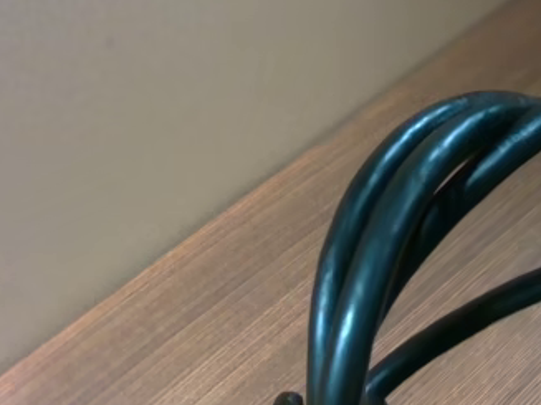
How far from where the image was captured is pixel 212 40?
48.3cm

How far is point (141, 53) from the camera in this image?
0.455 meters

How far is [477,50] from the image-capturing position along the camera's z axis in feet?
2.048

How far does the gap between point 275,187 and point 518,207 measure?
242 mm

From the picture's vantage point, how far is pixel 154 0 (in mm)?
442

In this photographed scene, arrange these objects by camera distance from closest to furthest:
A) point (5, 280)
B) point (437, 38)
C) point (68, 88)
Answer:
1. point (68, 88)
2. point (5, 280)
3. point (437, 38)

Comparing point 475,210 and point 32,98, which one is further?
point 475,210

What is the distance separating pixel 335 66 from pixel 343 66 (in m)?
0.012

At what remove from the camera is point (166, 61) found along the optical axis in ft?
1.539

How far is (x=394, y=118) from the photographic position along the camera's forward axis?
58.3cm

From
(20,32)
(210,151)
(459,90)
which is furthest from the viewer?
(459,90)

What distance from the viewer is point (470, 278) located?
0.411 m

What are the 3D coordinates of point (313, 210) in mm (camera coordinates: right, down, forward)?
(43, 8, 523)

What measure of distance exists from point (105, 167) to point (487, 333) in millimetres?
341

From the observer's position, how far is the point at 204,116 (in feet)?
1.681

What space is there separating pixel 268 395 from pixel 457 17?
1.637 feet

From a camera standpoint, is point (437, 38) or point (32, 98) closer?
point (32, 98)

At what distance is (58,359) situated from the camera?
495 millimetres

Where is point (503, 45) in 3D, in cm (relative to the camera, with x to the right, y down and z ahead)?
(27.6, -18.6, 61.6)

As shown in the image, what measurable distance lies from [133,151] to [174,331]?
0.530ft

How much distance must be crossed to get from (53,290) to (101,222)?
76mm

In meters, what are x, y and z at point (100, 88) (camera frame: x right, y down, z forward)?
(-0.133, -0.090, 0.449)
